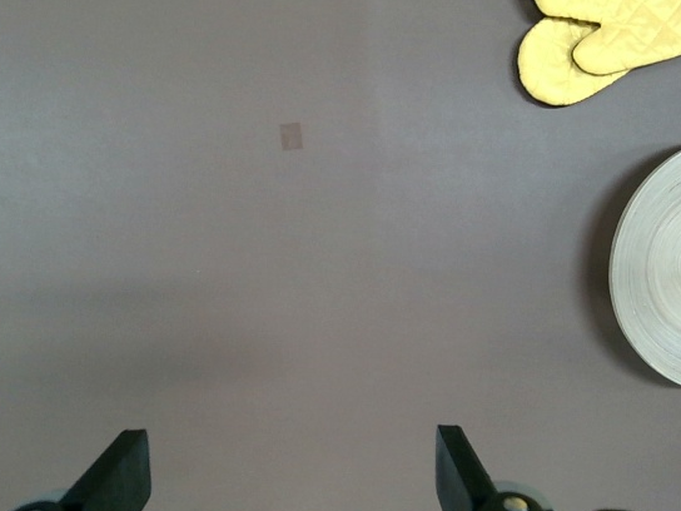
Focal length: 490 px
Q: Not the pixel distance, the real one: how far is the spot at pixel x=89, y=287 from the spot at pixel x=133, y=412? Report lengths in cm. No need to be exact. Leave out the unit.
A: 16
Q: Is the spot at pixel x=129, y=461 located more distant from the camera compared to the spot at pixel x=288, y=496? True or false?
A: False.
Q: The spot at pixel x=142, y=370 to the spot at pixel x=520, y=410, how far? Report lengths in cm. No need to be exact. Leave out the unit.
A: 46
Q: What's the depth of the spot at pixel x=142, y=370 in this frame? Report lengths in cm. No need to be exact. Leave out the unit.
A: 57
Q: Estimate how far the spot at pixel x=556, y=68 lies from the spot at pixel x=129, y=461 in the physical scene. Report lengths in cm. No need to be exact. Leave out the unit.
A: 58
Q: Need depth of the spot at pixel x=520, y=410 from the camera. Report lengths in cm. No need to be exact. Leave out the unit.
A: 60
